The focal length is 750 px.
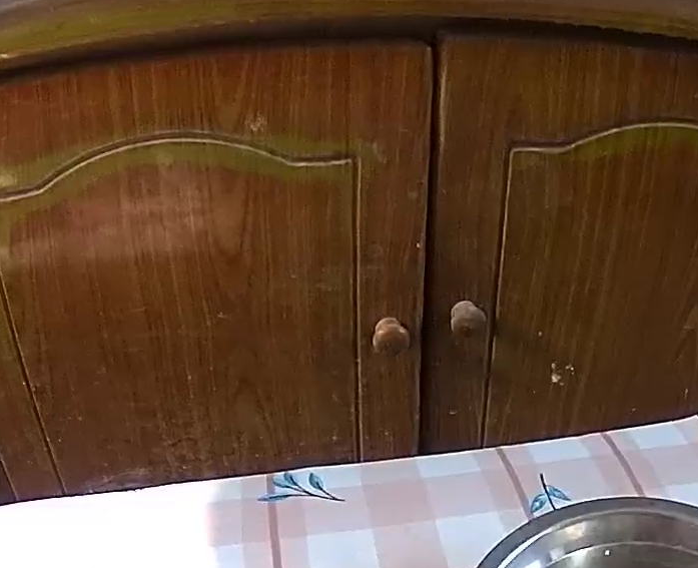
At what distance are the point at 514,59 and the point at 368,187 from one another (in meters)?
0.132

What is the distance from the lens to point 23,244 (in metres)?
0.505

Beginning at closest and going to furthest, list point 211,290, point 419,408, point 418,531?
point 418,531 → point 211,290 → point 419,408

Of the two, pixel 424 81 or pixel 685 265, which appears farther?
pixel 685 265

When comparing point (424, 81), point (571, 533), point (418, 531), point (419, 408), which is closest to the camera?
point (571, 533)

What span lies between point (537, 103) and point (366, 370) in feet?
0.782

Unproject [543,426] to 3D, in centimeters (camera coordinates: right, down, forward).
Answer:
(16.9, 12.2, 62.6)

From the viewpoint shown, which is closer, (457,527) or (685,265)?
(457,527)

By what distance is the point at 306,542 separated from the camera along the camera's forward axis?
1.173ft

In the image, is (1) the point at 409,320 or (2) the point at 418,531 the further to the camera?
(1) the point at 409,320

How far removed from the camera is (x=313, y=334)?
0.559 metres

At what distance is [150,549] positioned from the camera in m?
0.358

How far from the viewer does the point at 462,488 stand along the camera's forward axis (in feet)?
1.265

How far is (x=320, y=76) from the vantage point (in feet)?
1.567

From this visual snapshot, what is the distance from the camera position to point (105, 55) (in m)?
0.456

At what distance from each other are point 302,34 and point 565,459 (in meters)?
0.310

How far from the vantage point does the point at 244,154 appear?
496mm

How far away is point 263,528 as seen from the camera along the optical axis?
367mm

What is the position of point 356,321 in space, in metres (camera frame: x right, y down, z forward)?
(0.005, 0.028, 0.558)

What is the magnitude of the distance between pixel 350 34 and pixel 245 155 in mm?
105

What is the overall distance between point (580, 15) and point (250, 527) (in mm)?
373

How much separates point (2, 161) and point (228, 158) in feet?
0.526

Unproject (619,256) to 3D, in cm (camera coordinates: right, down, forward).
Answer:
(20.8, -2.6, 55.6)
